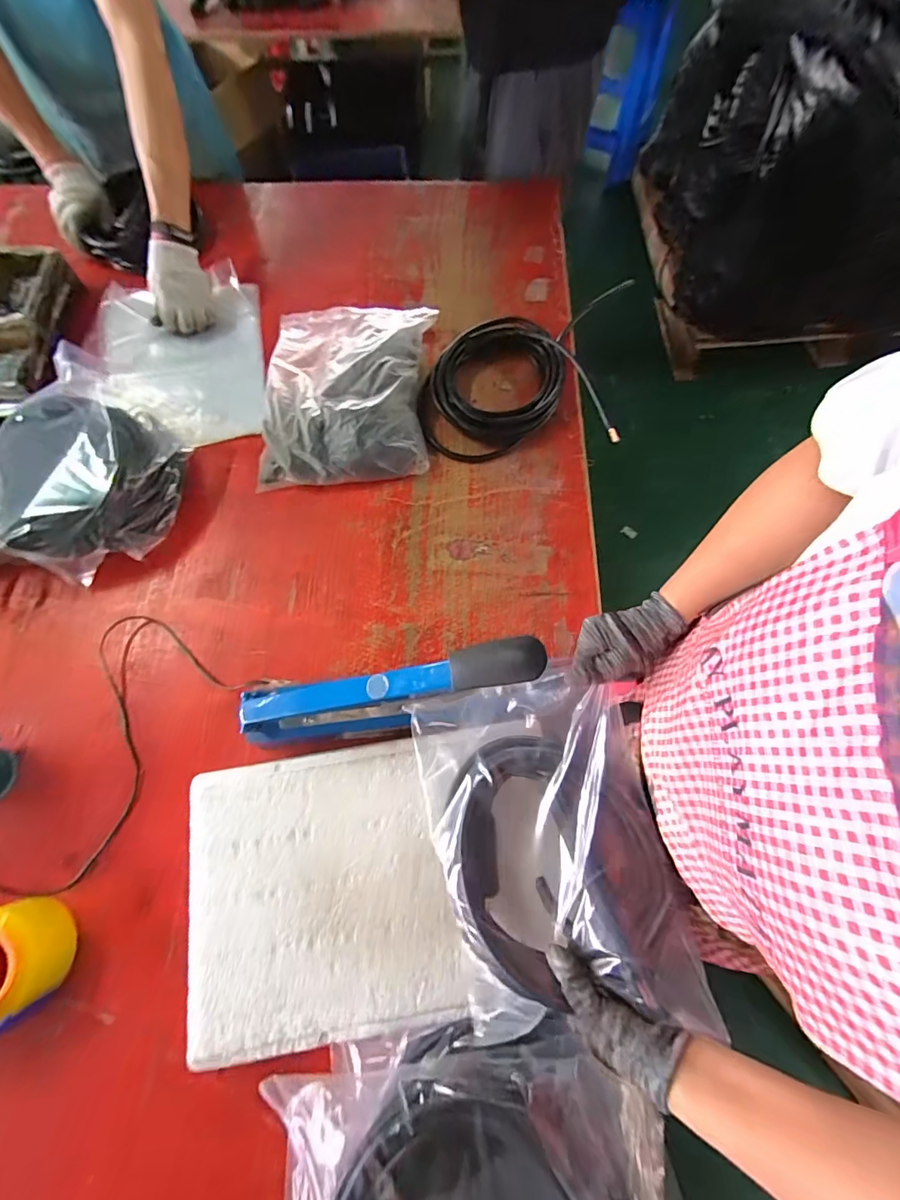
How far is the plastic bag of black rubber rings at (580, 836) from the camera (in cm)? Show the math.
Edges: (552, 666), (652, 1017)
Real span ≈ 37.5 cm
Span in the image = √((652 - 552)² + (1017 - 666)²) = 365 px
Focal length ≈ 460 px
Distance from the camera = focal length × real span / span in the image = 460 × 37.5 / 365 = 47.3 cm
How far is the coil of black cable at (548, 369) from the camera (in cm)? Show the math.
Edges: (421, 428), (618, 429)
Real span ≈ 34.5 cm
Span in the image = √((618 - 421)² + (429 - 428)²) = 197 px
Distance from the camera = focal length × real span / span in the image = 460 × 34.5 / 197 = 80.6 cm
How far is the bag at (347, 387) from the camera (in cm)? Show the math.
Edges: (347, 307), (347, 483)
Real span ≈ 30.0 cm
Span in the image = 483 - 307 = 176 px
Distance from the camera = focal length × real span / span in the image = 460 × 30.0 / 176 = 78.4 cm
